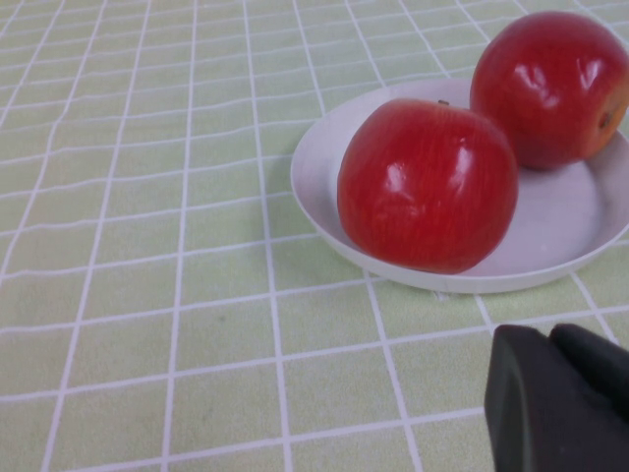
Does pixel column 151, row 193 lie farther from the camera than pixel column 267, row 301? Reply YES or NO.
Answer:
YES
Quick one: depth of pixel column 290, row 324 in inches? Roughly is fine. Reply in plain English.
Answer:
Roughly 11 in.
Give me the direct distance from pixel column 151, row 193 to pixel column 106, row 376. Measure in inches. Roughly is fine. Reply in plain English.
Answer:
5 in or so.
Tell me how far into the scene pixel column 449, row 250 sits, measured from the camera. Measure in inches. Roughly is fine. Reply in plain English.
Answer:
Around 10 in.
